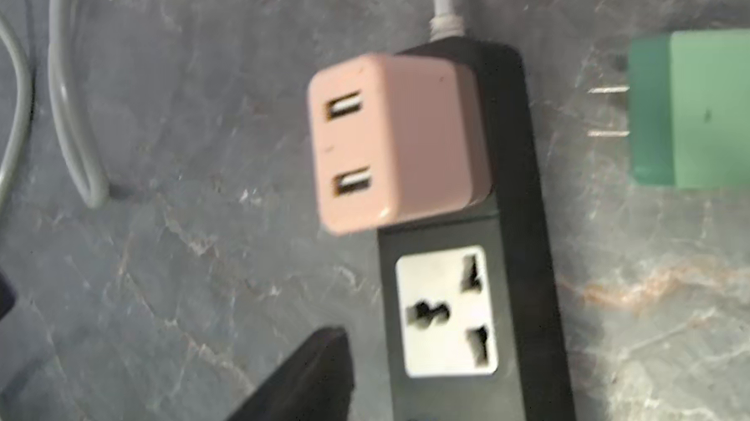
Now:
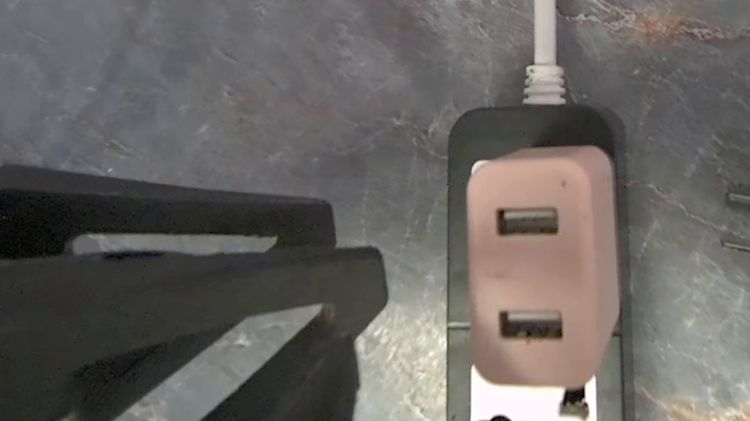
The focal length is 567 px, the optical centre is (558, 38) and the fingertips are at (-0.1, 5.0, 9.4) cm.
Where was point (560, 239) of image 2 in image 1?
[363, 111]
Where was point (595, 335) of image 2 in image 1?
[393, 180]
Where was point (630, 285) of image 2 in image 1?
[542, 190]
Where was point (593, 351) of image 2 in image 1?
[389, 192]
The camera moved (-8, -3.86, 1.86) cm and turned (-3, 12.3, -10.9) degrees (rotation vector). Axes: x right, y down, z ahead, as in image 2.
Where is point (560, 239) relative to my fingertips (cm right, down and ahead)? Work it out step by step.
Same point in image 1: (363, 111)
Lens distortion: small
With the camera's turn undone = (363, 111) rotated by (3, -12.3, 10.9) degrees = (206, 33)
Shift in x = 206 − 560 = -354 px
Pixels from centre = 206 − 558 = -352 px
Depth = (focal length × move right − pixels from centre × move ahead) / shift = (567 × (-8) − (-352) × 1.86) / (-354) = (-4536 − (-654.72)) / (-354) = -3881.28 / (-354) = 11.0 cm
Right of the camera ≈ 0.0 cm
Down from the camera ≈ 3.7 cm
Offset = (right, down, depth) − fingertips = (0.0, 3.7, 11.0) − (-0.1, 5.0, 9.4) = (0.1, -1.3, 1.6) cm
Would the fingertips close on that exact spot? no
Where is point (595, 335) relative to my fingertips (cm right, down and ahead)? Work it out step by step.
Same point in image 1: (393, 180)
Lens distortion: small
With the camera's turn undone = (393, 180) rotated by (3, -12.3, 10.9) degrees = (229, 112)
Shift in x = 229 − 595 = -366 px
Pixels from centre = 229 − 558 = -329 px
Depth = (focal length × move right − pixels from centre × move ahead) / shift = (567 × (-8) − (-329) × 1.86) / (-366) = (-4536 − (-611.94)) / (-366) = -3924.06 / (-366) = 10.7 cm
Right of the camera ≈ 0.7 cm
Down from the camera ≈ 5.3 cm
Offset = (right, down, depth) − fingertips = (0.7, 5.3, 10.7) − (-0.1, 5.0, 9.4) = (0.8, 0.3, 1.3) cm
Would the fingertips close on that exact spot? maybe
